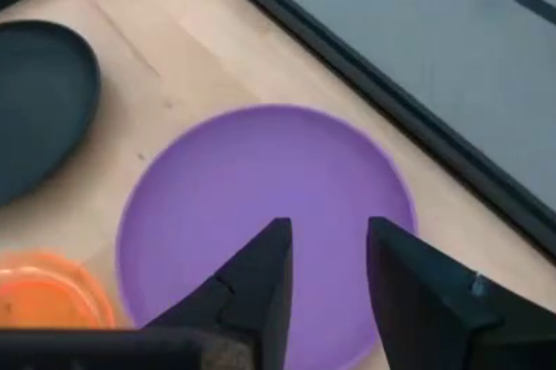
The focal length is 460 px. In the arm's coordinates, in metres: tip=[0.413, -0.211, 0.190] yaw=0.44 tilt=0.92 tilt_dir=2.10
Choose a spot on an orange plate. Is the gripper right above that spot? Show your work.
Orange plate: pixel (21, 290)
Where the gripper would land: (340, 354)
Offset right in the picture ≈ -0.222 m
Offset up in the picture ≈ 0.045 m
Picture right, in the arm's axes = (cos(yaw), sin(yaw)) = (cos(0.44), sin(0.44)) = (0.905, 0.426)
Picture up, in the arm's axes = (-sin(yaw), cos(yaw)) = (-0.426, 0.905)
Move = offset right * picture right + offset up * picture up = -0.222 * (0.905, 0.426) + 0.045 * (-0.426, 0.905) = (-0.220, -0.054) m
New position = tip + move = (0.413, -0.211) + (-0.220, -0.054) = (0.193, -0.265) m
Length of the move = sqrt((-0.220)^2 + (-0.054)^2) = 0.227 m
Lined up (within 0.02 m)? 0.227 >= 0.02, so no
